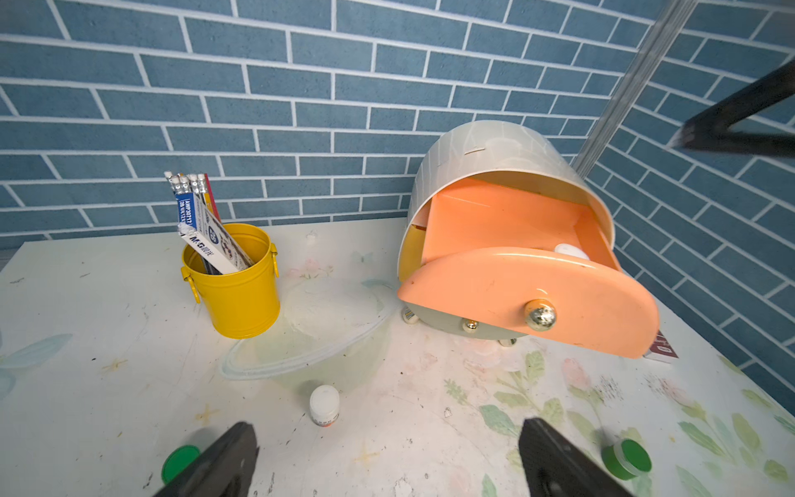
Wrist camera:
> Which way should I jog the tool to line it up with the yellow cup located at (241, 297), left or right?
Left
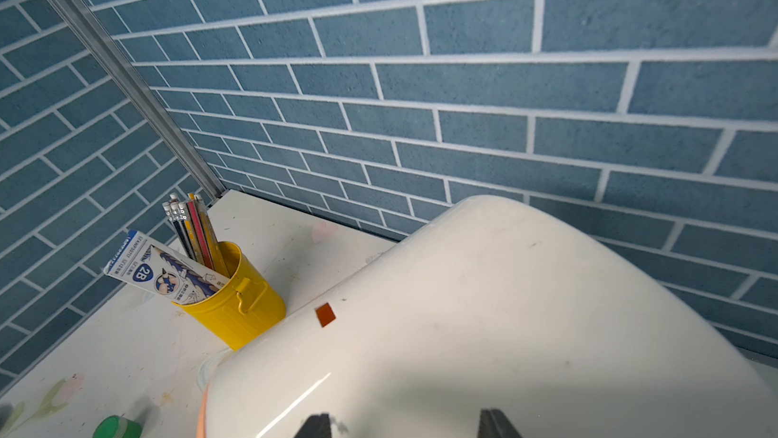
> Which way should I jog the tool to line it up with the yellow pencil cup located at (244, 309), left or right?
Left
